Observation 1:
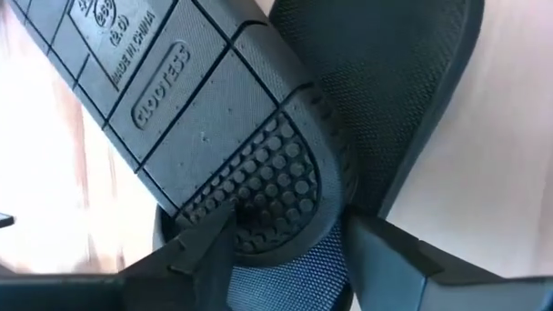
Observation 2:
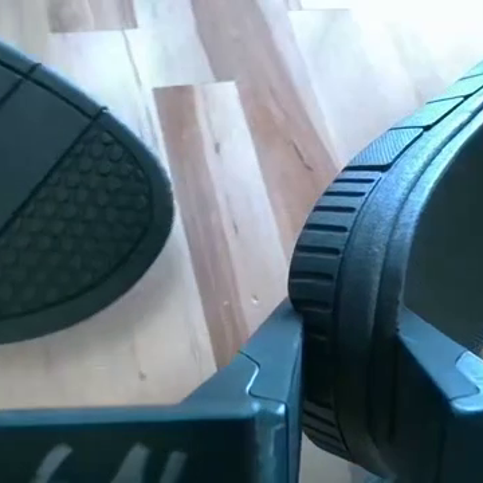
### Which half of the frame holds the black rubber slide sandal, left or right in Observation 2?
left

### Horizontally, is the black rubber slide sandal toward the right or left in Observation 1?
left

